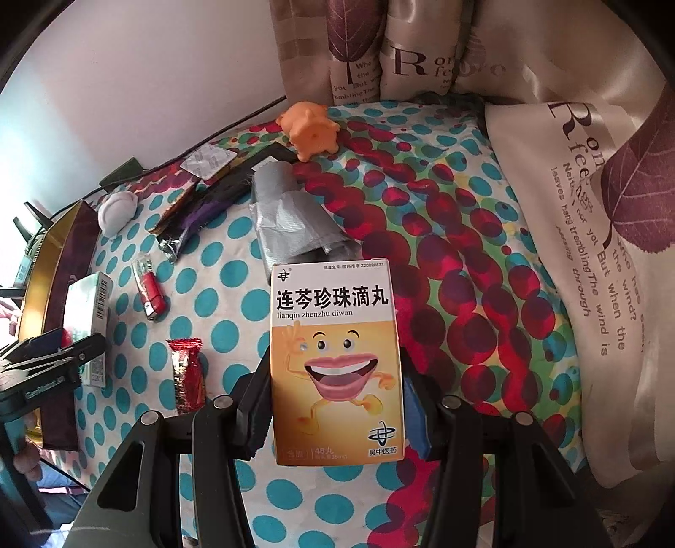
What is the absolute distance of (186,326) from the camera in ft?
0.589

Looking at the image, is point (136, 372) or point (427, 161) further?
point (427, 161)

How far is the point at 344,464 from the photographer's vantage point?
0.275ft

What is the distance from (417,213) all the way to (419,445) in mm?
162

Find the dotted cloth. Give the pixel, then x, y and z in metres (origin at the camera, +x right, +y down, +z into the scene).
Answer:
(236, 270), at (-0.080, -0.014, 0.194)

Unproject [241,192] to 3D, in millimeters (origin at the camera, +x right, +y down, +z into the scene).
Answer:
(-91, -90, 223)

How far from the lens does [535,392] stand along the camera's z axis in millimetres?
131

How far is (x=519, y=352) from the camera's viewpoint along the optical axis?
143 millimetres

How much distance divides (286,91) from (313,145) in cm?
11.2

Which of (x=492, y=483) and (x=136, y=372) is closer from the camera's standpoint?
(x=492, y=483)

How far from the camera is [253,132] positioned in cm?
28.2

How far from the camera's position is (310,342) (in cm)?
10.1

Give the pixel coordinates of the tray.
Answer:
[47,261]

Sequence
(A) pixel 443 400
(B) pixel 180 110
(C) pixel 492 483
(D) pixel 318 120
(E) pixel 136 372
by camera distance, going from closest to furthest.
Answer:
1. (A) pixel 443 400
2. (C) pixel 492 483
3. (E) pixel 136 372
4. (D) pixel 318 120
5. (B) pixel 180 110

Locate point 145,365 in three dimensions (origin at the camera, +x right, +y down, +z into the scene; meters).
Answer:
(-0.162, 0.066, 0.169)

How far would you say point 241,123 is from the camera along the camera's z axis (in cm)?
28.0

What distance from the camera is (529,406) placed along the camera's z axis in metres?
0.128

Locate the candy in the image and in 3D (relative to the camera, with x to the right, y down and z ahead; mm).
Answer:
(188, 375), at (-100, 59, 147)

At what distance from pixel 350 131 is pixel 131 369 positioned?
323 millimetres

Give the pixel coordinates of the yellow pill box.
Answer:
[338, 363]

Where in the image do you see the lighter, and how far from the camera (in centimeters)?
(148, 287), 19.0 centimeters

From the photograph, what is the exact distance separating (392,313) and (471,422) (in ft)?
0.178
